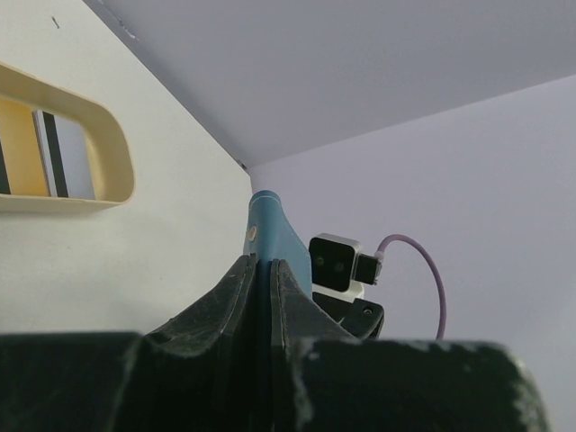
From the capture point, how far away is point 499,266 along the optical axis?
0.751 meters

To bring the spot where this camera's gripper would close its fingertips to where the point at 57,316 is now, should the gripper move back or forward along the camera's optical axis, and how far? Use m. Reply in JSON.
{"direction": "forward", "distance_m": 0.164}

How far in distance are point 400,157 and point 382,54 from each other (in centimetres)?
26.5

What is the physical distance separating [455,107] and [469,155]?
0.373 ft

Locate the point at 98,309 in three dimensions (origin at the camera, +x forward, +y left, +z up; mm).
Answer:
(361, 179, -88)

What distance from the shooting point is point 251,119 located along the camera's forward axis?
2.620 feet

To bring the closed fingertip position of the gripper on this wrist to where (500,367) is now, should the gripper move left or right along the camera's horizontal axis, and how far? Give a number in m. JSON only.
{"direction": "right", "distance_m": 0.026}

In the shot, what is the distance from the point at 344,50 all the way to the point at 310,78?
0.081 meters

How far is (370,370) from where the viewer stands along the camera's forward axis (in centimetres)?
3.2

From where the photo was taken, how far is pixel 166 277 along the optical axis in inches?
19.10

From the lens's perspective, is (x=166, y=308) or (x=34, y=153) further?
(x=166, y=308)

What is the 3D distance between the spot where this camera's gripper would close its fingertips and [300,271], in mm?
25

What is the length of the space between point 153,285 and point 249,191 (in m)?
0.487

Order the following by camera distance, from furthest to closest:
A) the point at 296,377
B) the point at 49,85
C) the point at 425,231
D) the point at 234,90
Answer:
the point at 425,231 → the point at 234,90 → the point at 49,85 → the point at 296,377

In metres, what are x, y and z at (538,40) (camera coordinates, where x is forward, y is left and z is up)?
(0.684, -0.435, 0.306)

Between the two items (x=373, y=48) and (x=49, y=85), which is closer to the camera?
(x=49, y=85)

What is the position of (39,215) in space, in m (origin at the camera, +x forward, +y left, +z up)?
(0.322, 0.210, 0.000)

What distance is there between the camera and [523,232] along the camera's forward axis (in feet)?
2.474

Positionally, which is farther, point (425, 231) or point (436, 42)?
point (425, 231)

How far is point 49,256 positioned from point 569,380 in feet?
2.649

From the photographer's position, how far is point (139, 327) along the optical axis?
1.350 feet

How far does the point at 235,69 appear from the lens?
0.656 m

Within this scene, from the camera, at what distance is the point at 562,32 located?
67.6 cm

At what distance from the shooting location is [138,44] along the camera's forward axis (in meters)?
0.573

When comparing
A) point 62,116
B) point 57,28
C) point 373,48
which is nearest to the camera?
point 62,116

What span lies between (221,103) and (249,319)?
2.276ft

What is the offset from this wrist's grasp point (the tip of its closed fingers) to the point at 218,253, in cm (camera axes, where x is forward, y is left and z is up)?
(50.4, 10.9, -4.4)
